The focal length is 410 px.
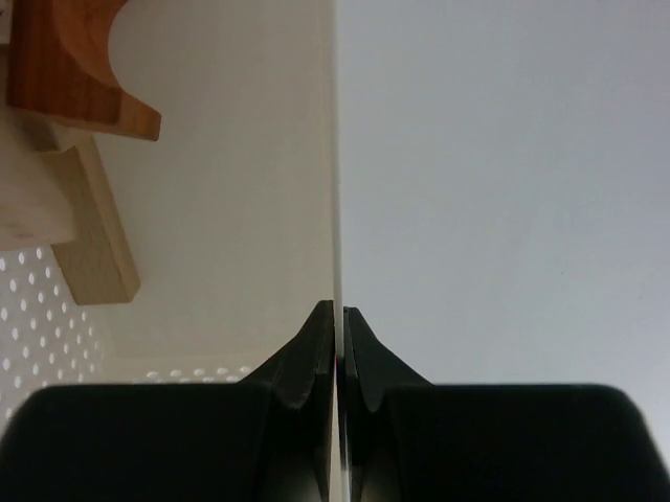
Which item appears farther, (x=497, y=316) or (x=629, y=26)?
(x=497, y=316)

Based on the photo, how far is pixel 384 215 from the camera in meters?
0.617

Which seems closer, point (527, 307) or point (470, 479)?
point (470, 479)

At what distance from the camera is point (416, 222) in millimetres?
616

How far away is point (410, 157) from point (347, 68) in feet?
0.479

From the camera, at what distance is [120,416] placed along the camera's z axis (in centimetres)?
3.2

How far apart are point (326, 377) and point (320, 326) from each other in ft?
0.105

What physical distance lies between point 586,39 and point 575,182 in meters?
0.176

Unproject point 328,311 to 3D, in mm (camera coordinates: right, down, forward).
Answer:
(-5, 18, 134)

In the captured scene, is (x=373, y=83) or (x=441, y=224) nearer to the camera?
(x=373, y=83)

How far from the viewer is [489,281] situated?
0.637m

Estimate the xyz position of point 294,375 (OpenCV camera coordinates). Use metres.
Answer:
(-0.010, 0.024, 0.083)

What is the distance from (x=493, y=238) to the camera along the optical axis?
60.7 cm

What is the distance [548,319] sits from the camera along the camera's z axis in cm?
65.7

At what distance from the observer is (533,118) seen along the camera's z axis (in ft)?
1.740

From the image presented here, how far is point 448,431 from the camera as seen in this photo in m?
0.031

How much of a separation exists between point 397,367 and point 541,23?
55.2 centimetres
